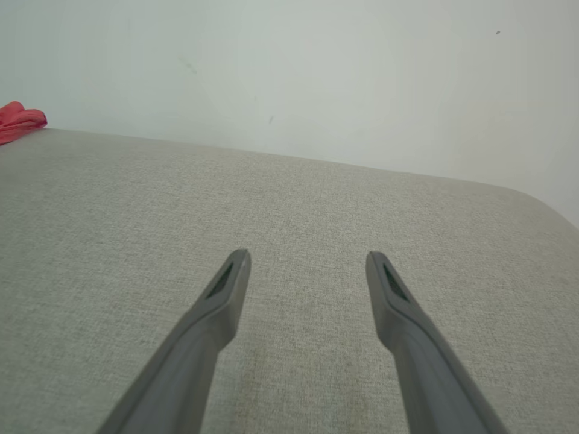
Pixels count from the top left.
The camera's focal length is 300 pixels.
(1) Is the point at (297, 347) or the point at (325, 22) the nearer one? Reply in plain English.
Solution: The point at (297, 347).
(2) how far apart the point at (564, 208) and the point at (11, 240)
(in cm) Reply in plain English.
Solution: Looks like 93.2 cm.
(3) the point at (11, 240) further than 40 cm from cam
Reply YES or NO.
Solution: NO
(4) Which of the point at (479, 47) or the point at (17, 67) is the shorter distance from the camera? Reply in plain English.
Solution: The point at (479, 47) is in front.
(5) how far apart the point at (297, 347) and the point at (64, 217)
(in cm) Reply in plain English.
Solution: About 21.1 cm apart.
